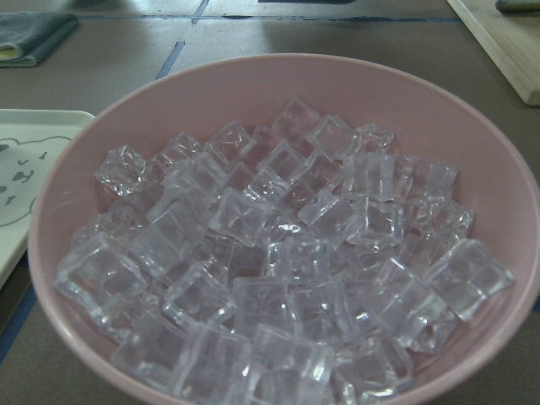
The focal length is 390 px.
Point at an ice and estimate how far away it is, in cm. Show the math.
Position in the image: (467, 274)
Edge pixels: (444, 300), (491, 256)
Apparent size = √((491 − 444)² + (300 − 256)²) = 64 px
Actual size ≈ 2.4 cm
Depth = focal length × actual size / apparent size = 390 × 2.4 / 64 = 14.6 cm
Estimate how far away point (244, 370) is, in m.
0.124
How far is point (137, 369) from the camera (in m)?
0.117
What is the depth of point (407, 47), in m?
0.442
